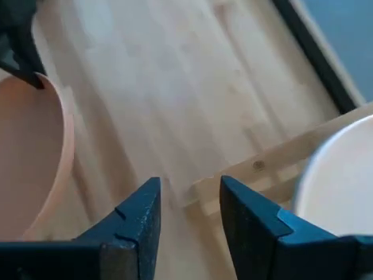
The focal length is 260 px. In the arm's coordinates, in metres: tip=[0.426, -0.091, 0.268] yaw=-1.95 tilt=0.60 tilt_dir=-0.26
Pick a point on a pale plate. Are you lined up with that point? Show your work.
Pale plate: pixel (370, 175)
Spot straight below the gripper: (191, 201)
Offset right in the image ≈ 0.133 m
Offset up in the image ≈ 0.014 m
Image right, in the arm's axes = (cos(yaw), sin(yaw)) = (cos(-1.95), sin(-1.95)) = (-0.370, -0.929)
Image up, in the arm's axes = (-sin(yaw), cos(yaw)) = (0.929, -0.370)
Move = offset right × image right + offset up × image up = 0.133 × (-0.370, -0.929) + 0.014 × (0.929, -0.370) = (-0.036, -0.129) m
Target = tip + move = (0.426, -0.091) + (-0.036, -0.129) = (0.390, -0.220) m
Distance to move = √((-0.036)² + (-0.129)²) = 0.134 m
Lined up (within 0.02 m)? 0.134 ≥ 0.02, so no
